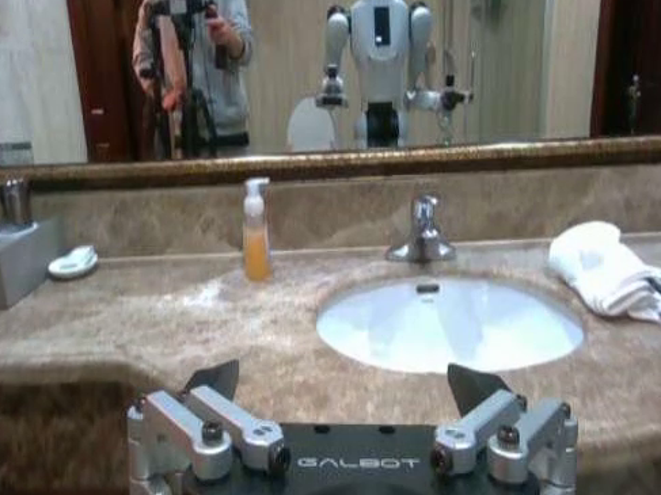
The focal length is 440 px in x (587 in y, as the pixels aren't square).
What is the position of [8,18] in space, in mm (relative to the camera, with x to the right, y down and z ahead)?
(-757, -405, 1003)

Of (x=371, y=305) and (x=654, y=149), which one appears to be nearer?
(x=371, y=305)

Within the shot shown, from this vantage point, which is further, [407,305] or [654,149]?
[654,149]

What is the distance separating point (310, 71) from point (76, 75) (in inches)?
46.50

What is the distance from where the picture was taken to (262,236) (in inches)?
29.73

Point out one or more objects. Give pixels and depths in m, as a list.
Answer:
- basin [448,323]: 0.627 m
- towel [607,269]: 0.622 m

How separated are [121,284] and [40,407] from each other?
0.640 feet

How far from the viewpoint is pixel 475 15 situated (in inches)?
90.13

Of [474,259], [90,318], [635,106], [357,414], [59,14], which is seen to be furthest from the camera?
[635,106]

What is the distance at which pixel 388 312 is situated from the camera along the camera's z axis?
66.2cm

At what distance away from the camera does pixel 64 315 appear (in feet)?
2.192

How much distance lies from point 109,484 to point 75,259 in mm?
321

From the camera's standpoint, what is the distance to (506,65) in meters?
2.266

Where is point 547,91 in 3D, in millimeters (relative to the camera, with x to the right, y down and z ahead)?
(961, -520, 1950)

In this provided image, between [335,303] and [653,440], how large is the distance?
402 millimetres

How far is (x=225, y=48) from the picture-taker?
1489mm

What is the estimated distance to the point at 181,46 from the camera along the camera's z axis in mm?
1499

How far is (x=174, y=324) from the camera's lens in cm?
63.0
